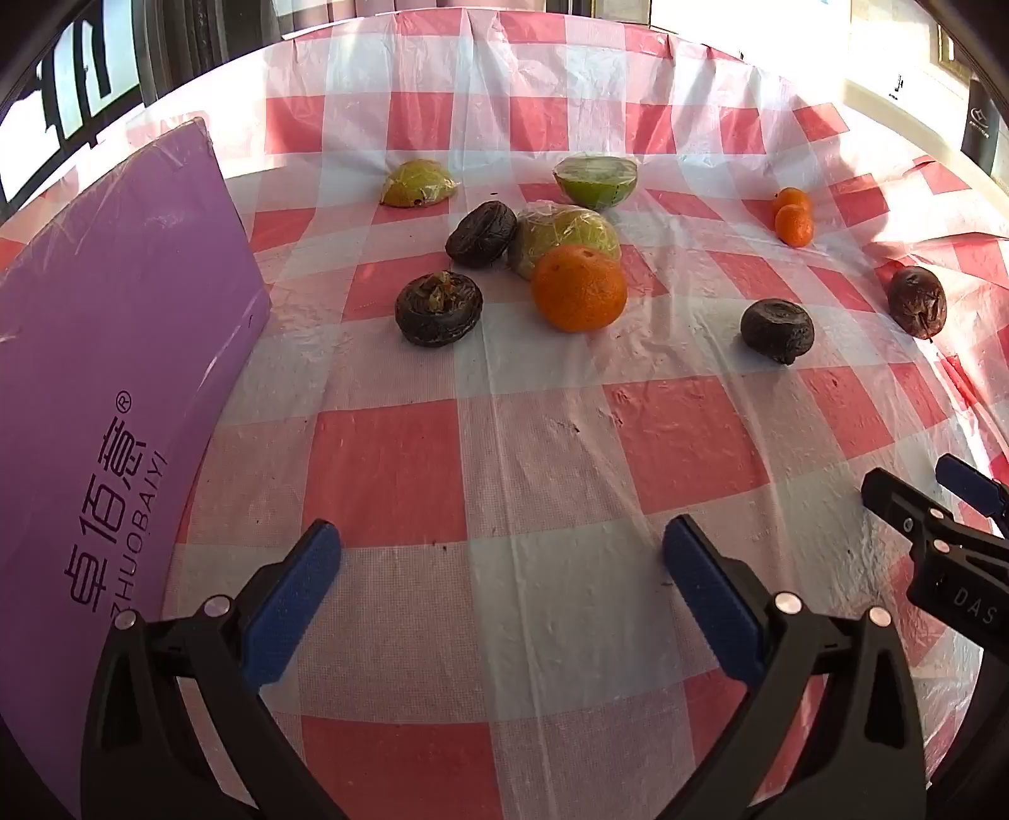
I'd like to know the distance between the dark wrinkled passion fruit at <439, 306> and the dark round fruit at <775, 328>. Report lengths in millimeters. 151 mm.
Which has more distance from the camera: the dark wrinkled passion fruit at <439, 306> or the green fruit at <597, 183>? The green fruit.
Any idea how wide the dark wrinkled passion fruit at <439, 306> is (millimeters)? 37 mm.
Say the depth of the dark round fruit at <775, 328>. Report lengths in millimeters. 144 mm.
